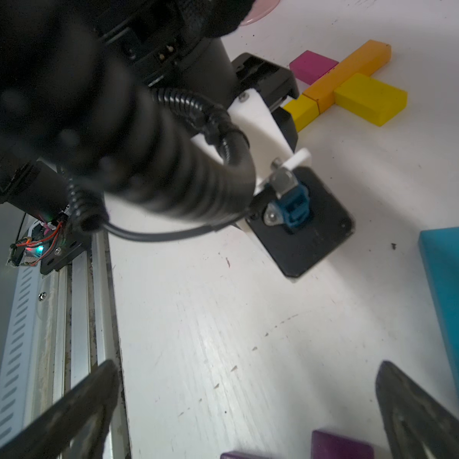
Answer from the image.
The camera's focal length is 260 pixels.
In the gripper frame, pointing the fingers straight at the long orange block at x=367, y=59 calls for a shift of 12.6 centimetres right and 11.4 centimetres up.
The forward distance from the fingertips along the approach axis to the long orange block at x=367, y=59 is 24.3 centimetres.
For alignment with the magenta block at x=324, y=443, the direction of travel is right.
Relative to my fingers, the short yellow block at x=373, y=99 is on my right.
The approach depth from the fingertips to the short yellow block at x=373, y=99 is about 19.4 centimetres.
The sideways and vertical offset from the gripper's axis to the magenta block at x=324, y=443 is 4.3 centimetres right and 6.7 centimetres down.
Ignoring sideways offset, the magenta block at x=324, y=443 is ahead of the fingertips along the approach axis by 1.2 centimetres.
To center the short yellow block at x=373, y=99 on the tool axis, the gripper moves 11.7 centimetres right and 8.1 centimetres up.
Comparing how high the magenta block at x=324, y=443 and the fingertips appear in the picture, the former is lower.
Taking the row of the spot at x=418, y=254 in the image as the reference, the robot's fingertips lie below it.
